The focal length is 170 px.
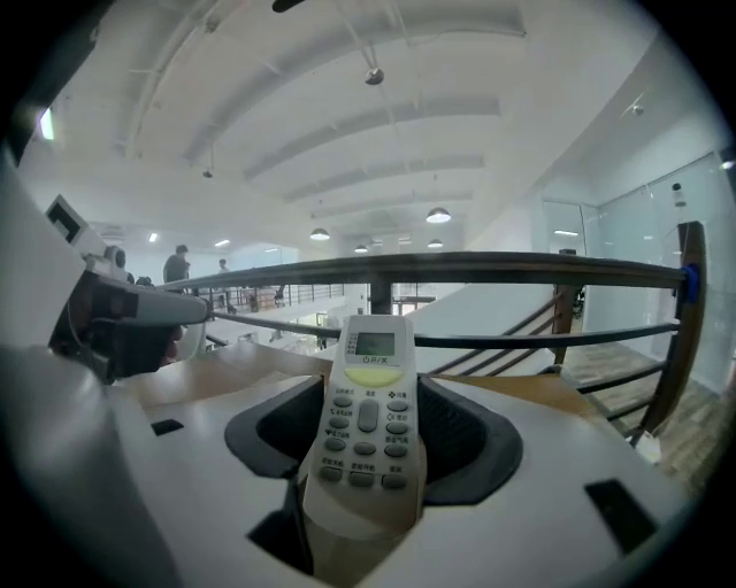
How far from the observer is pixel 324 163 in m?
3.371

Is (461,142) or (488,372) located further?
(461,142)

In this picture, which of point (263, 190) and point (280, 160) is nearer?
point (280, 160)

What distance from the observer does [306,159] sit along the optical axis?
10.270 ft

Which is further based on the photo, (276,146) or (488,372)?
(276,146)

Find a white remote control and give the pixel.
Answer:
(366, 416)

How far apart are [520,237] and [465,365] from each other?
8.249 feet

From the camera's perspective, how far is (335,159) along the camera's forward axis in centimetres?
325.1

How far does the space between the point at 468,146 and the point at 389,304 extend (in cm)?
420.3

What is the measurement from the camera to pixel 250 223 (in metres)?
4.452

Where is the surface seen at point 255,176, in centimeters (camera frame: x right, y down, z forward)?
(-274.9, -282.2, 326.5)

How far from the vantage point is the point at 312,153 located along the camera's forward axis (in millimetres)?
2969

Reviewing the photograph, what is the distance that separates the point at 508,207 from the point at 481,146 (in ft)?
4.716

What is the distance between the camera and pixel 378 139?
2.712 m

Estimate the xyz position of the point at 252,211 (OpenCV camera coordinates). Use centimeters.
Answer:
(-355.1, -246.6, 437.4)

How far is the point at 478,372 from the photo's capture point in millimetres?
1647

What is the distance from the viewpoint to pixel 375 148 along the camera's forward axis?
299.0cm

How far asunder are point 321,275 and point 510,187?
364.4cm
